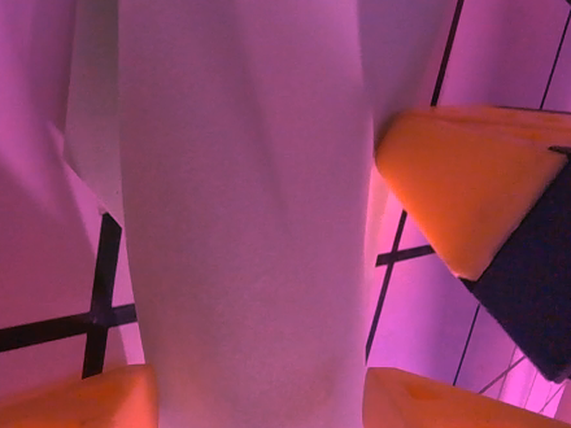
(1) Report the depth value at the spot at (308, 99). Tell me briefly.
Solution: The depth of the spot at (308, 99) is 10.2 cm.
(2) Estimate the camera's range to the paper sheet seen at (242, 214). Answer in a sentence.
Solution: The distance between the lens and the paper sheet seen at (242, 214) is 9.4 cm.
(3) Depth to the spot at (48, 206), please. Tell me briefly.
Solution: The spot at (48, 206) sits 7.2 cm from the camera.
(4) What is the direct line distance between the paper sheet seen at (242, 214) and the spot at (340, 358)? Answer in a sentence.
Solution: Going straight from the paper sheet seen at (242, 214) to the spot at (340, 358) covers 4.6 cm.
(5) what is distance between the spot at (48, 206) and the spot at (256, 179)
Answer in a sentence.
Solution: The vector from the spot at (48, 206) to the spot at (256, 179) has a length of 3.7 cm.
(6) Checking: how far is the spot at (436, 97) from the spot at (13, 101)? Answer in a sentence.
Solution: In the real scene, the spot at (436, 97) and the spot at (13, 101) are separated by 11.8 cm, point to point.
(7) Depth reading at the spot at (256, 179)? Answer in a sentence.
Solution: The distance from the camera to the spot at (256, 179) is 9.5 cm.
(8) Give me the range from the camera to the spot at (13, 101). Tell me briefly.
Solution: The depth of the spot at (13, 101) is 6.4 cm.
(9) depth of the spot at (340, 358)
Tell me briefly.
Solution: The depth of the spot at (340, 358) is 11.9 cm.
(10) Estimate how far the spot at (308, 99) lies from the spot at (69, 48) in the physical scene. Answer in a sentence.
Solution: From the spot at (69, 48) to the spot at (308, 99) it is 4.9 cm.
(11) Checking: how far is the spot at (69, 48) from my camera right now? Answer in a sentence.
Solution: The spot at (69, 48) appears at a camera distance of 6.7 cm.
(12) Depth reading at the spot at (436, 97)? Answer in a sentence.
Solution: From the lens, the spot at (436, 97) is about 15.0 cm away.
